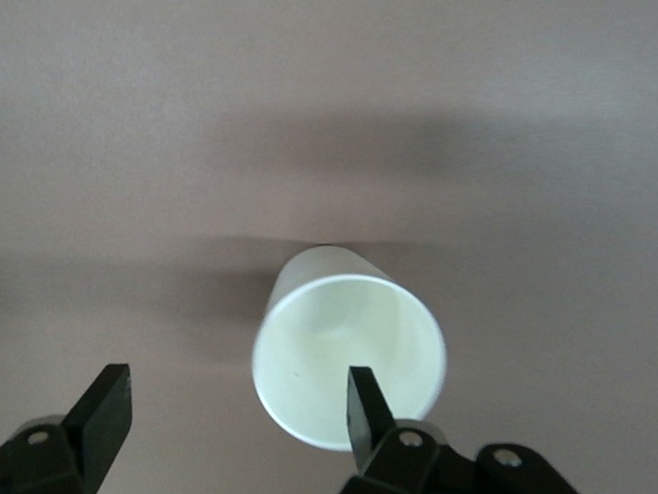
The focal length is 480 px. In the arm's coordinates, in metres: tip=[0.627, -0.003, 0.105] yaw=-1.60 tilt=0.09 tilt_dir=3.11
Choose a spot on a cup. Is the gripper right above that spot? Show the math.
Cup: at (337, 313)
Spot straight below the gripper: (249, 294)
Error right in the picture ≈ 0.049 m
Error up in the picture ≈ -0.012 m
Picture right, in the arm's axes = (cos(yaw), sin(yaw)) = (cos(-1.60), sin(-1.60)) = (-0.029, -1.000)
Picture up, in the arm's axes = (-sin(yaw), cos(yaw)) = (1.000, -0.029)
Move = error right × picture right + error up × picture up = 0.049 × (-0.029, -1.000) + (-0.012) × (1.000, -0.029) = (-0.013, -0.049) m
New position = tip + move = (0.627, -0.003) + (-0.013, -0.049) = (0.614, -0.052) m
Length of the move = √((-0.013)² + (-0.049)²) = 0.051 m
Lined up (within 0.02 m)? 0.051 ≥ 0.02, so no
